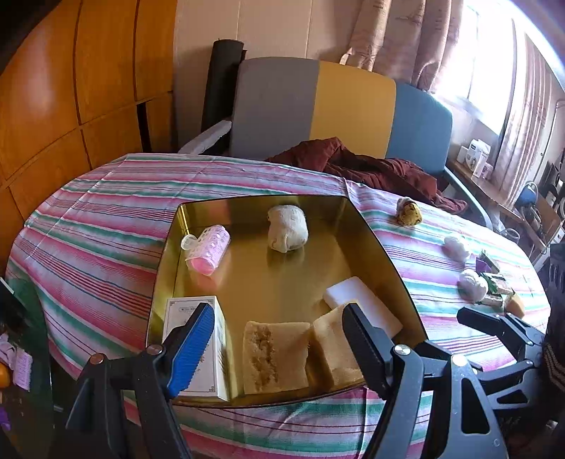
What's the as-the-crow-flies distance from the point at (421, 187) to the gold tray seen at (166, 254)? Straight-line distance, the point at (421, 187) to the gold tray seen at (166, 254): 28.0 inches.
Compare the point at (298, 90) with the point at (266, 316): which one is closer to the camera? Between the point at (298, 90) and the point at (266, 316), the lens is nearest to the point at (266, 316).
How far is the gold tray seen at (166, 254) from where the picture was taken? Looking through the camera, the gold tray seen at (166, 254) is about 9.5 inches away.
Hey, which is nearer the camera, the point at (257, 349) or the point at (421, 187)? Depth-wise, of the point at (257, 349) and the point at (421, 187), the nearer is the point at (257, 349).
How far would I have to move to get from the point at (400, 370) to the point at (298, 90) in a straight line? In the real scene, the point at (400, 370) and the point at (298, 90) are separated by 41.6 inches, point to point.
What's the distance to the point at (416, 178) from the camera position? Along the camera's viewing axis, the point at (416, 178) is 22.6 inches out.
